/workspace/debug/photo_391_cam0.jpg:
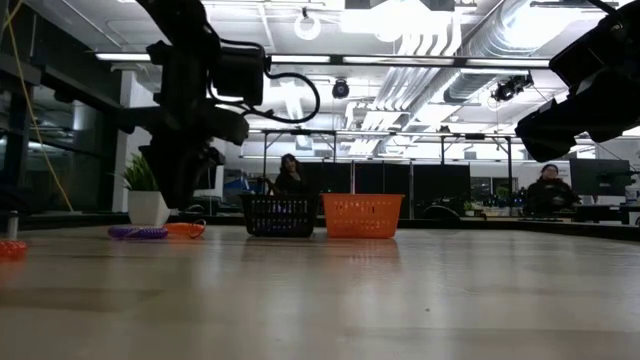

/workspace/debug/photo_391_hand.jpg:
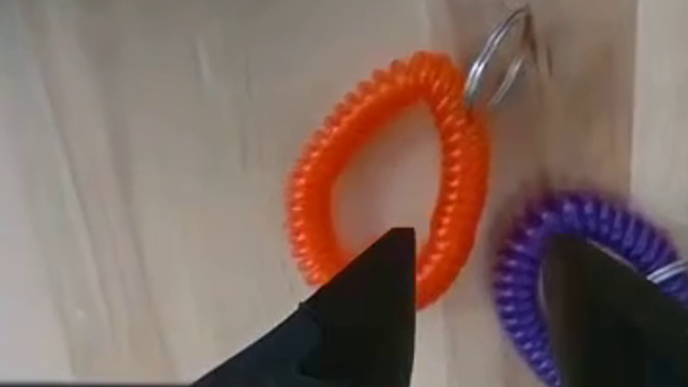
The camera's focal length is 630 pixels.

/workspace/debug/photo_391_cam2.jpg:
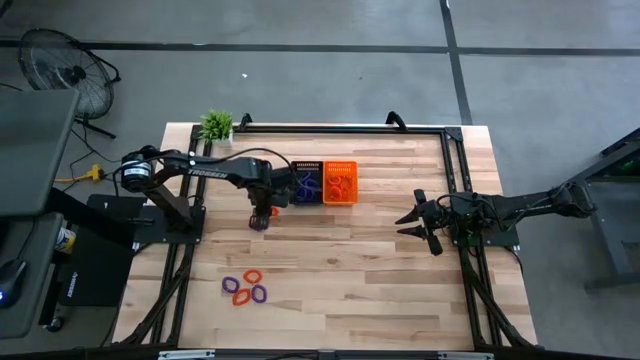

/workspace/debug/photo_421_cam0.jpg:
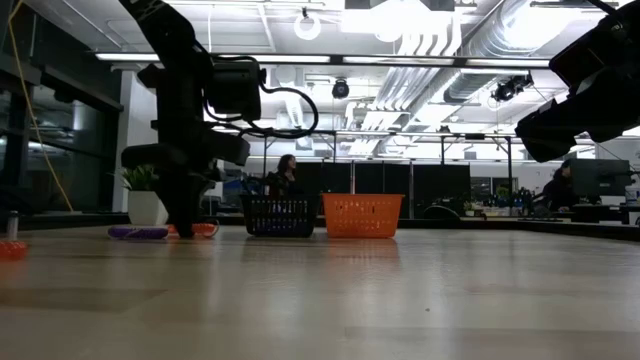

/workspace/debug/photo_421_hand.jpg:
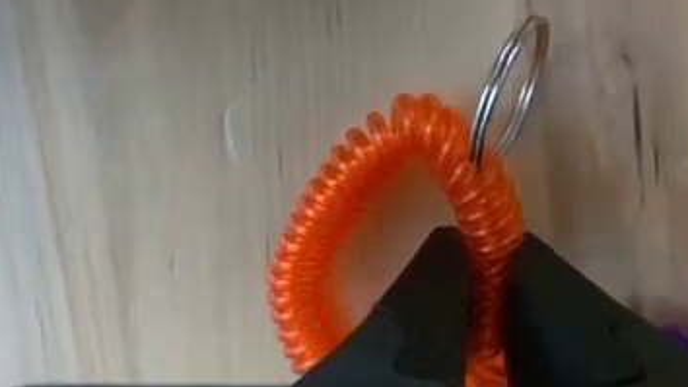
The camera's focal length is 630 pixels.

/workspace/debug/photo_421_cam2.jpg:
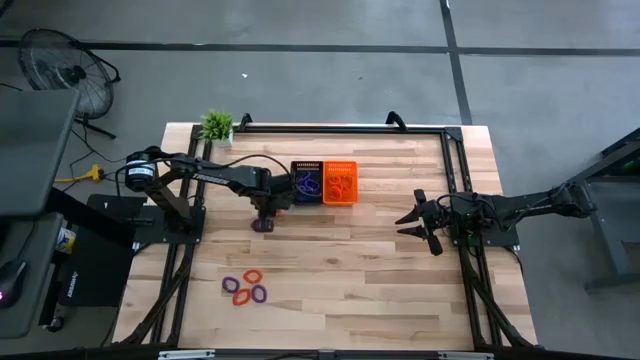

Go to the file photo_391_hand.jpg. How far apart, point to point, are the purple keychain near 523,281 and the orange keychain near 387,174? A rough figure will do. 4 centimeters
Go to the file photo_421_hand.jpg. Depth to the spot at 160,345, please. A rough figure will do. 11 centimeters
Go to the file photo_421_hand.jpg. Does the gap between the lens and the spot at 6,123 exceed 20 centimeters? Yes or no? No
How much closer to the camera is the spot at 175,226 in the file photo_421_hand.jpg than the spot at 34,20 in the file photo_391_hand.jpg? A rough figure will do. 3 centimeters
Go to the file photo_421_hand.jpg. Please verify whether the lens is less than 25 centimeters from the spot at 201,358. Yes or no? Yes
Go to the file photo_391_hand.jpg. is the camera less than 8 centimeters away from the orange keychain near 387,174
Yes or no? No
